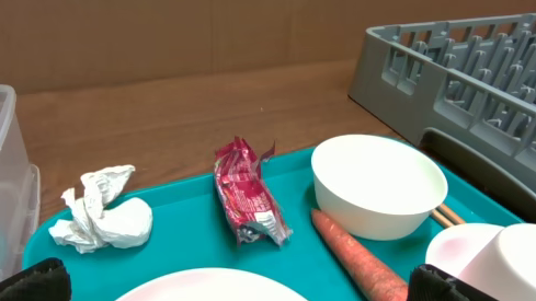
I need the actual distance from the red crinkled snack wrapper at (254, 217) to the tray at (191, 243), not the on-screen one.

61 mm

With the gripper opened to 150 mm, will the bowl at (381, 185) fit between the fingers? Yes or no?

Yes

What is the depth value of the tray at (191, 243)?

311 mm

Need depth of the red crinkled snack wrapper from the camera.

324 mm

The bowl at (381, 185) is how far from the camera?

354 mm

